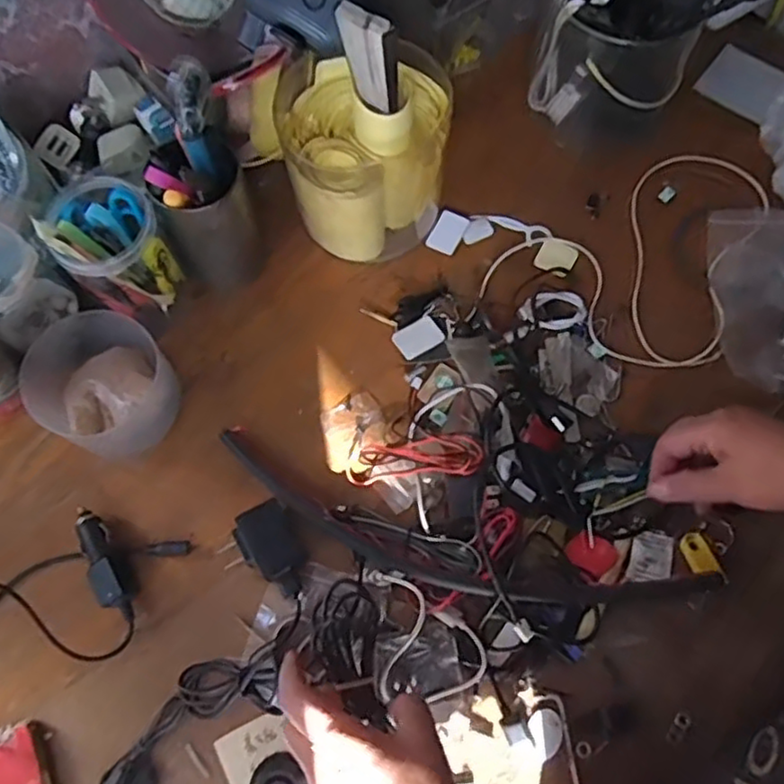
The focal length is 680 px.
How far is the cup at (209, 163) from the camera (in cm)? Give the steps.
Edges: (173, 62), (249, 281)
Actual span ≈ 17.2 cm
Span in pixels = √((249 - 173)² + (281 - 62)²) = 232 px
Distance = focal length · actual span / span in pixels = 680 · 17.2 / 232 = 50.4 cm
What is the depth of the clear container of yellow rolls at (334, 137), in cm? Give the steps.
Edges: (399, 39), (399, 256)
Actual span ≈ 17.3 cm
Span in pixels = 256 - 39 = 217 px
Distance = focal length · actual span / span in pixels = 680 · 17.3 / 217 = 54.2 cm
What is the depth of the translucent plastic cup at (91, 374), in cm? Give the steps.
Edges: (18, 383), (179, 383)
Actual span ≈ 12.1 cm
Span in pixels = 179 - 18 = 161 px
Distance = focal length · actual span / span in pixels = 680 · 12.1 / 161 = 51.1 cm
